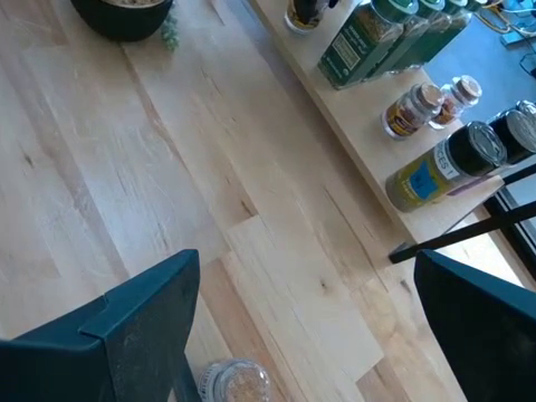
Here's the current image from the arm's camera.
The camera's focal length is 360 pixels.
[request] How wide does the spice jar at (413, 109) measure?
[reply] 3.7 cm
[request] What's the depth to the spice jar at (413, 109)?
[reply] 37.9 cm
